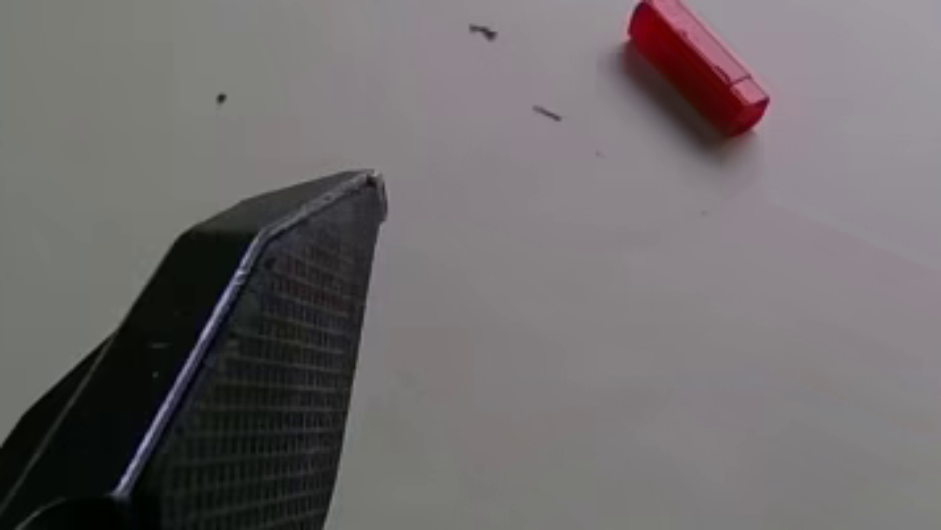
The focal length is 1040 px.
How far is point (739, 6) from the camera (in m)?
0.225
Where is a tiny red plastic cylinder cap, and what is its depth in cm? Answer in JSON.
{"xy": [676, 40], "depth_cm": 20.4}
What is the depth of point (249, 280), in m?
0.072
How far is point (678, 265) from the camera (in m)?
0.180
